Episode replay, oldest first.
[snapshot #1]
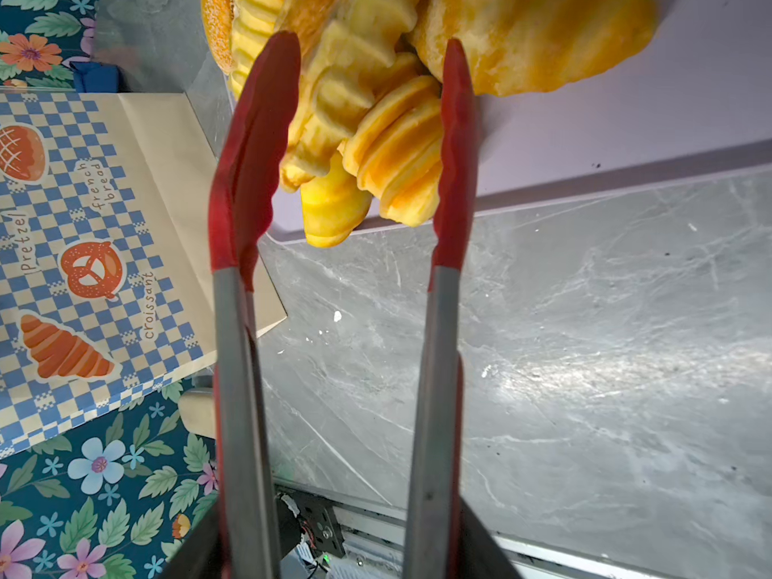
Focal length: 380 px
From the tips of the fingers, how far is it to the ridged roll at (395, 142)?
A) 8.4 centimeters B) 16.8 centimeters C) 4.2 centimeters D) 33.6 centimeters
B) 16.8 centimeters
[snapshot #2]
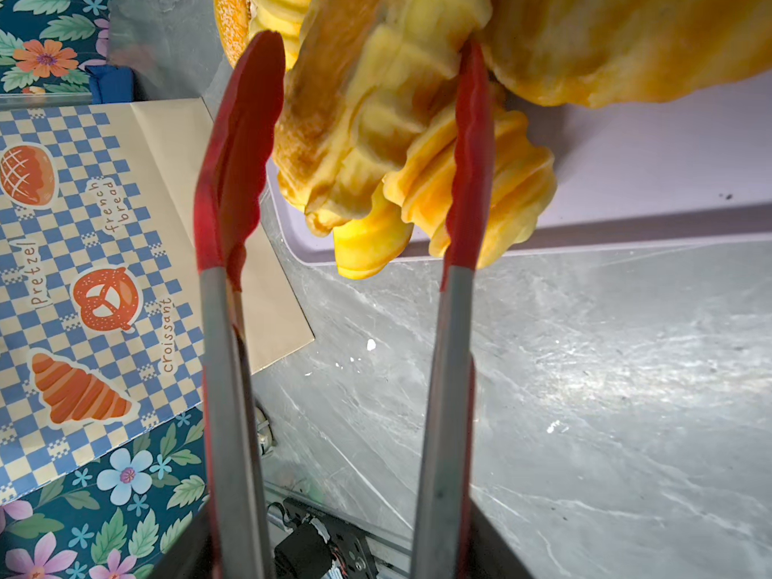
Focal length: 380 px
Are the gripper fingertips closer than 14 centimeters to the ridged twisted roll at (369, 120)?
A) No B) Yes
B) Yes
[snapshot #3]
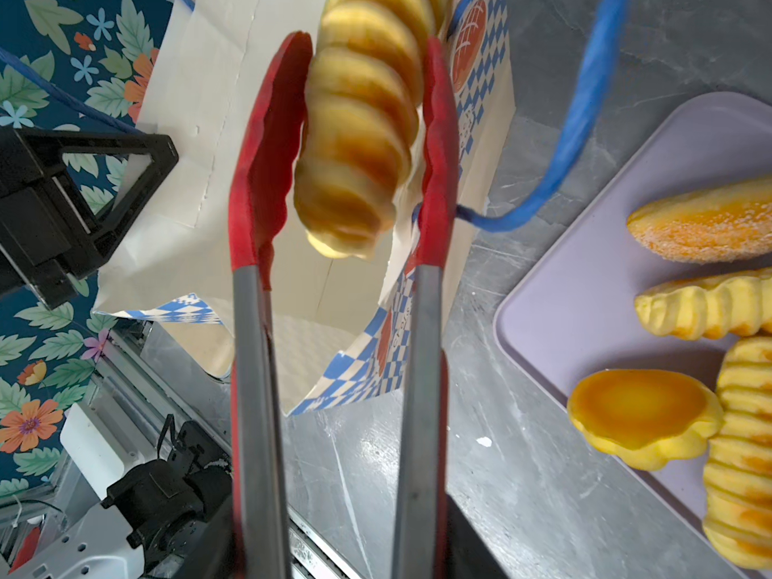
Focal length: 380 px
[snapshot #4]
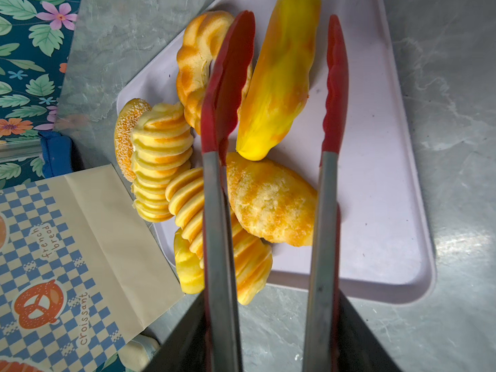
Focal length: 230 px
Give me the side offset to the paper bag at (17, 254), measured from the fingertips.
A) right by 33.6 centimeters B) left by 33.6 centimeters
B) left by 33.6 centimeters
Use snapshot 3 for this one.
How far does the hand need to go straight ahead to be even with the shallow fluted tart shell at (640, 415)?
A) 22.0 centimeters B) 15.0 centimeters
B) 15.0 centimeters
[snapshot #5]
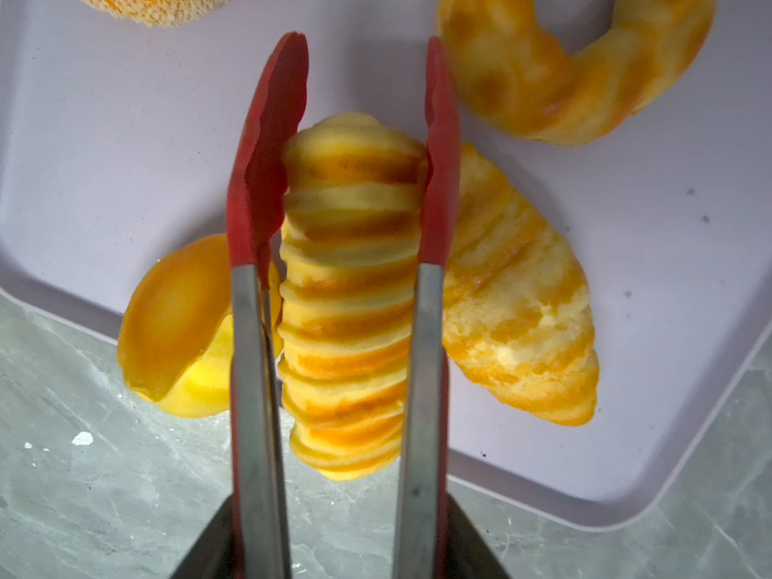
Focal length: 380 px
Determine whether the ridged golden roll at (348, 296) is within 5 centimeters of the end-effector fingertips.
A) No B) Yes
A) No
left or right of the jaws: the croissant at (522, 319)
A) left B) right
B) right
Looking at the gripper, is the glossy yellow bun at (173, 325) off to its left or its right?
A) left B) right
A) left
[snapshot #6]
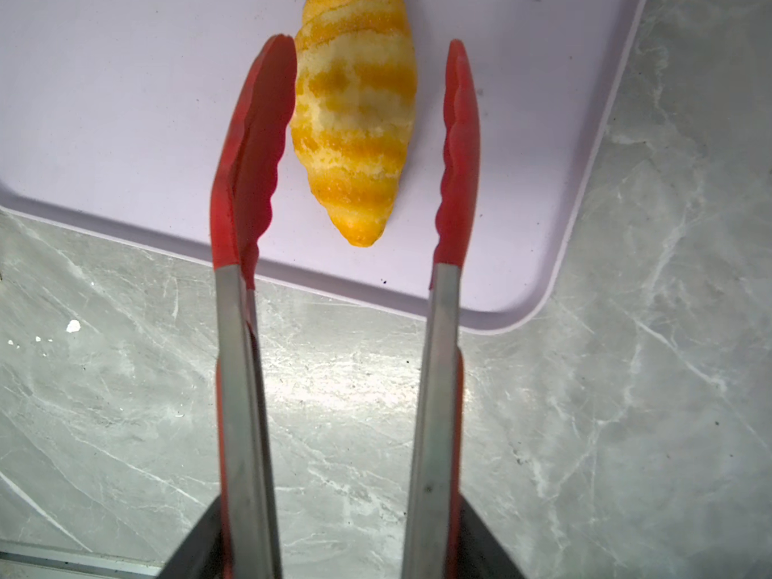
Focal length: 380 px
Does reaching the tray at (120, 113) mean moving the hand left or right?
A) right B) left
B) left
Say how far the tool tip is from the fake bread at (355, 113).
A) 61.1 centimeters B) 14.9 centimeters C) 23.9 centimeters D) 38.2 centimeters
B) 14.9 centimeters
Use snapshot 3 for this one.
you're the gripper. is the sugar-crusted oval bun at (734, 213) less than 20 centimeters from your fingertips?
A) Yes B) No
B) No
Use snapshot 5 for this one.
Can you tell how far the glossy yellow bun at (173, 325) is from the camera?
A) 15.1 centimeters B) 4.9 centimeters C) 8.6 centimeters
A) 15.1 centimeters
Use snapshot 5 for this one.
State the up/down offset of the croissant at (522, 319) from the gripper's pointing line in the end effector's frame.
Up by 1.3 centimeters.
